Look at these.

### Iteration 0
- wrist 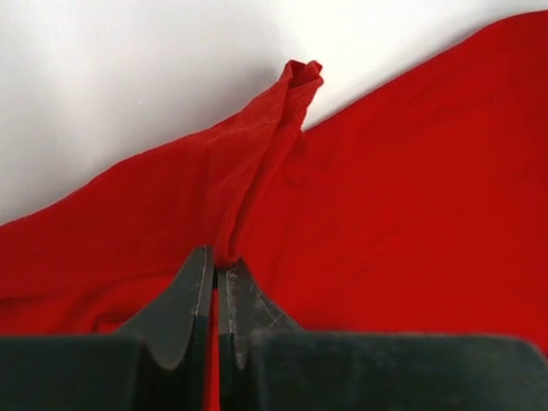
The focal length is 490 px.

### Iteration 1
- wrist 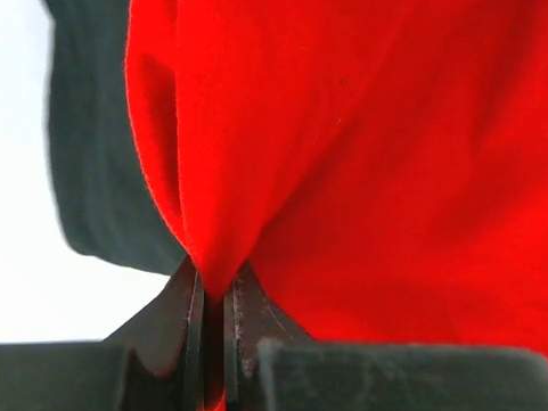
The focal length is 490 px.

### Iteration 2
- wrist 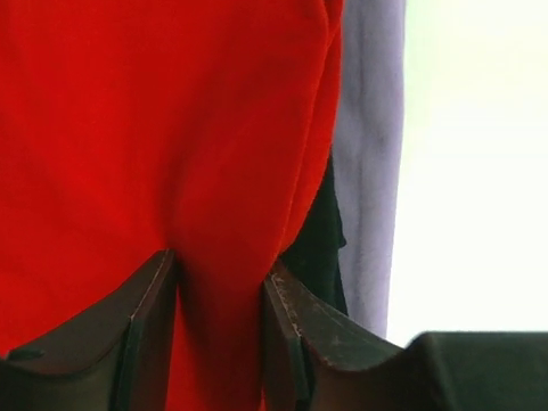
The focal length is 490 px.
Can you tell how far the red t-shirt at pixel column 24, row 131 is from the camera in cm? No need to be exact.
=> 16 centimeters
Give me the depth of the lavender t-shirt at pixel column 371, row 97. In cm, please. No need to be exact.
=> 17 centimeters
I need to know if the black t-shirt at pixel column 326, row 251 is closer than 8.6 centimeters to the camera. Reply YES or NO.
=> NO
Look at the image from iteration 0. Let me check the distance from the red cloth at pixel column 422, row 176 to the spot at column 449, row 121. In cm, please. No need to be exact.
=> 4 centimeters
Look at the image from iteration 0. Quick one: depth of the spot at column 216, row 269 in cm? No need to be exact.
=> 13 centimeters
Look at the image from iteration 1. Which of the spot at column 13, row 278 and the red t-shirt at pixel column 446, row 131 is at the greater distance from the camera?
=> the spot at column 13, row 278
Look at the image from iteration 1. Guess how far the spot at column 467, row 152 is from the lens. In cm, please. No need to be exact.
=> 18 centimeters
